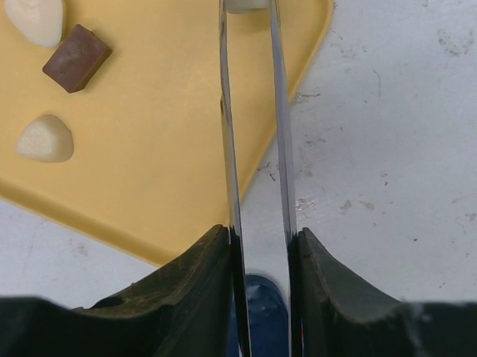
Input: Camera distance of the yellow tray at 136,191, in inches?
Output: 10in
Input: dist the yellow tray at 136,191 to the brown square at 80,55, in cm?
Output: 9cm
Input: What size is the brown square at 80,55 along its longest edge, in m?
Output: 0.04m
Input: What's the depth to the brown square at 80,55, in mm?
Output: 211mm
